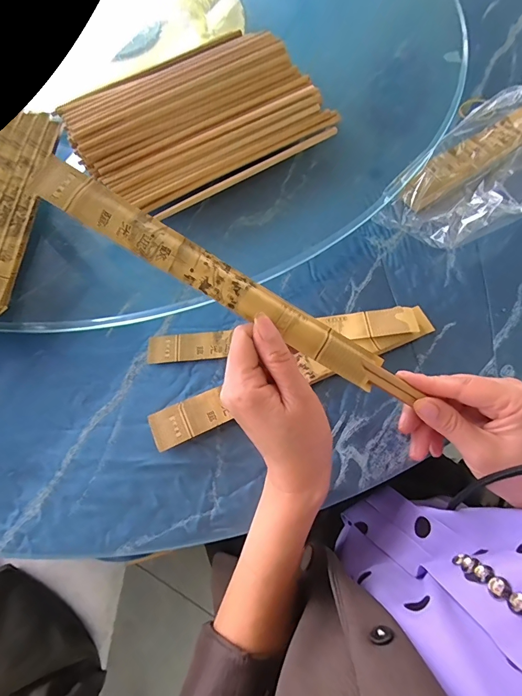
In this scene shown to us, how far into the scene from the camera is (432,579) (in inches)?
9.69

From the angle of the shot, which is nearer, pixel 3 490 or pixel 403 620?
pixel 403 620

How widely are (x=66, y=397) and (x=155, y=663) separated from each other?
848 millimetres

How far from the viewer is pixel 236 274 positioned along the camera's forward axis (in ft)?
0.85

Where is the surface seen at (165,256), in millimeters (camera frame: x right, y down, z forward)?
(-63, -60, 249)

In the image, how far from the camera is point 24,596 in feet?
1.72

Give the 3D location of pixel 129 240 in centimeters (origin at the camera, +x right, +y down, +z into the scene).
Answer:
(-8.6, -7.0, 24.7)

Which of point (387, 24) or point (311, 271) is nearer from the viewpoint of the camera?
point (311, 271)

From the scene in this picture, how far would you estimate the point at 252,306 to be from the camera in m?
0.26

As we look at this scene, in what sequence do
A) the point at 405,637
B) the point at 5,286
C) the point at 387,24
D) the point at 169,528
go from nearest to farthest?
the point at 405,637, the point at 169,528, the point at 5,286, the point at 387,24

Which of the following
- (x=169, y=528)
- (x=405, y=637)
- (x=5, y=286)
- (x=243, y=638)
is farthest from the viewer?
(x=5, y=286)

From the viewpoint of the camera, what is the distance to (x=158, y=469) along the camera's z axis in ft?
1.12

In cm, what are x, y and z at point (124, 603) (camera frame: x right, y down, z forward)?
(-33.0, 62.0, 92.0)

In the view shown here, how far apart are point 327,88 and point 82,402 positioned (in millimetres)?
540

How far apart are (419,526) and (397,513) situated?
25 millimetres

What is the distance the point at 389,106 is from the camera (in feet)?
1.67

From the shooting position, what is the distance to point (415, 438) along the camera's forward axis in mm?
275

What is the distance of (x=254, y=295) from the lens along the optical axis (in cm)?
25.6

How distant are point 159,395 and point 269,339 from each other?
0.17 meters

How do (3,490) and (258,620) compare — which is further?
(3,490)

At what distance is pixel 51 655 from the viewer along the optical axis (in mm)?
484

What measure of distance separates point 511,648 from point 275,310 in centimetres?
21.9

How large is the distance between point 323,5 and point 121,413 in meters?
0.66
